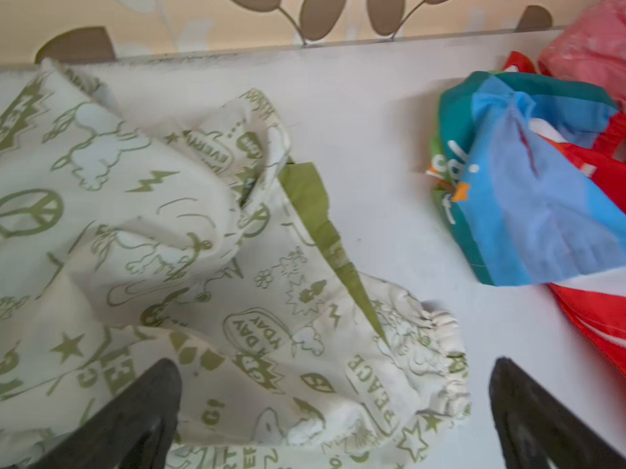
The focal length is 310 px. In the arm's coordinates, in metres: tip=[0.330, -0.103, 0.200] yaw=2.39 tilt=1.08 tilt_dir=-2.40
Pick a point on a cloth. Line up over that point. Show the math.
Cloth: pixel (133, 220)
Going straight down, the gripper lands at: (308, 405)
Gap right in the image ≈ -0.109 m
Gap up in the image ≈ 0.084 m
Image right, in the arm's axes = (cos(yaw), sin(yaw)) = (cos(2.39), sin(2.39)) = (-0.731, 0.683)
Image up, in the arm's axes = (-sin(yaw), cos(yaw)) = (-0.683, -0.731)
Move = gap right × image right + gap up × image up = -0.109 × (-0.731, 0.683) + 0.084 × (-0.683, -0.731) = (0.022, -0.136) m
New position = tip + move = (0.330, -0.103) + (0.022, -0.136) = (0.352, -0.239) m
Length of the move = √(0.022² + (-0.136)²) = 0.138 m
Lined up already (within 0.02 m)? 0.138 ≥ 0.02, so no
